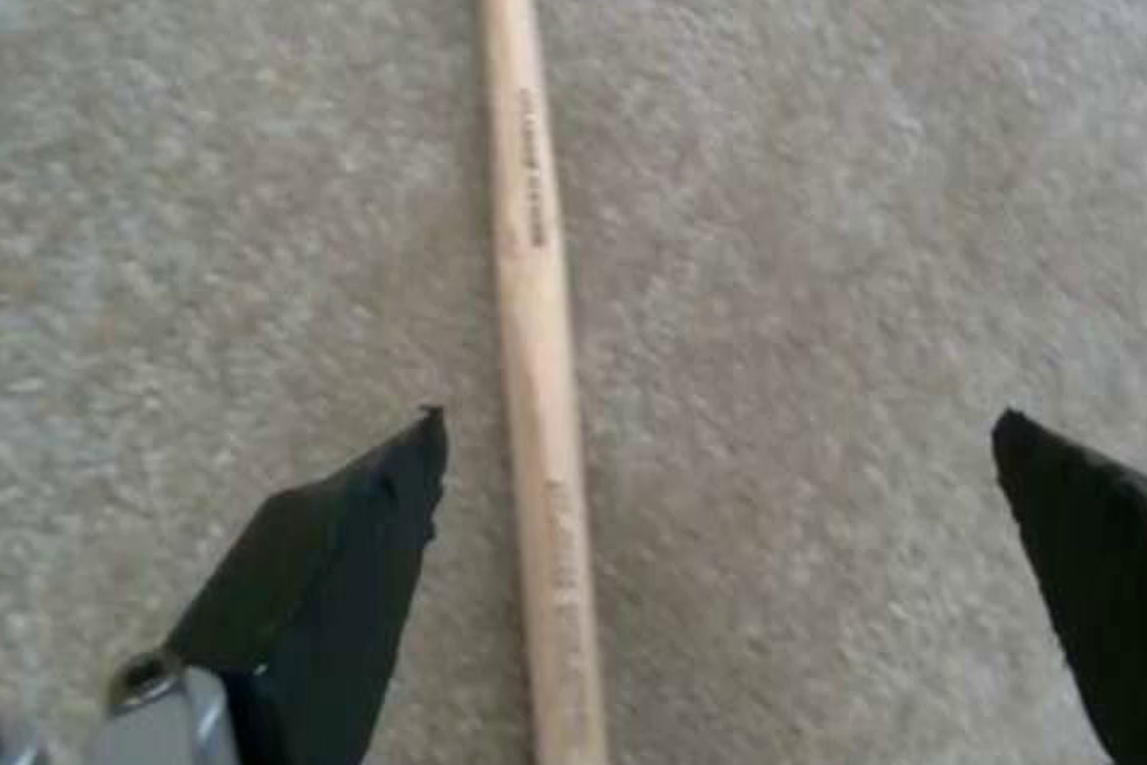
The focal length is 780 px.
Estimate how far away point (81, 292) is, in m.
0.168
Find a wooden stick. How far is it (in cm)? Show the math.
Pixel: (529, 235)
Edge pixels: (509, 424), (577, 419)
Apparent size = √((577 − 509)² + (424 − 419)²) = 68 px
Actual size ≈ 1.6 cm
Depth = focal length × actual size ÷ apparent size = 780 × 1.6 ÷ 68 = 18.4 cm
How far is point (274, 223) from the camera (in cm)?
18.4
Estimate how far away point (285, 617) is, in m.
0.081
